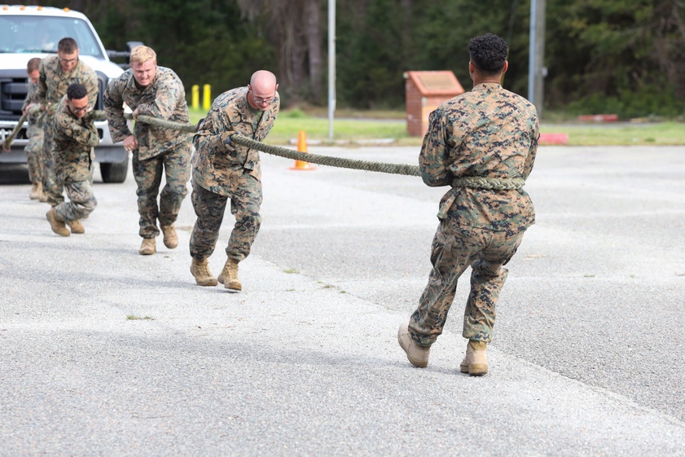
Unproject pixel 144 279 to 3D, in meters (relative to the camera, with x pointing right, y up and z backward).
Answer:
(-1.51, -0.39, -8.95)

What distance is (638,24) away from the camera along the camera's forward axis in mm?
37927

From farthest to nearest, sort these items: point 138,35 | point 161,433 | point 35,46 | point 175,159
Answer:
1. point 138,35
2. point 35,46
3. point 175,159
4. point 161,433

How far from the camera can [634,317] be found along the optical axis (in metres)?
7.69

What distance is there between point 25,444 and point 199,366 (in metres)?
1.47

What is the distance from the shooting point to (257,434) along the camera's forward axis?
514cm

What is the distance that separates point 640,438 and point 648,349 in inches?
69.4

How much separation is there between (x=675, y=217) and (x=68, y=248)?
6531 mm

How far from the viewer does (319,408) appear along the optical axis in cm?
556

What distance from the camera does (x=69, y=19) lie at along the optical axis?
16454mm

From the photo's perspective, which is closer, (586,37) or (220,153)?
(220,153)

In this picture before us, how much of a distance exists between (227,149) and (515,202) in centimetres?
276

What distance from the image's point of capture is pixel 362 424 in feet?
17.4

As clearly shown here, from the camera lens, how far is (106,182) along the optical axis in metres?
16.1

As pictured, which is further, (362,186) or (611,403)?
(362,186)

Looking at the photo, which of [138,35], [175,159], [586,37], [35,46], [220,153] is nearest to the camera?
[220,153]

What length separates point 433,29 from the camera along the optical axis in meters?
47.1

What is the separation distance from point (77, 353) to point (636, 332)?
132 inches

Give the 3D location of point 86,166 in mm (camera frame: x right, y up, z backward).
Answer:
(-2377, 575, -10903)

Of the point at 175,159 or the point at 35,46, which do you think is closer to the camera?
the point at 175,159

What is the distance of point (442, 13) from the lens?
159ft

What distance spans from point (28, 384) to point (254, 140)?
264 centimetres

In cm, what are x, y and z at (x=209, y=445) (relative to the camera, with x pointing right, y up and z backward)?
(-56, -92, -499)
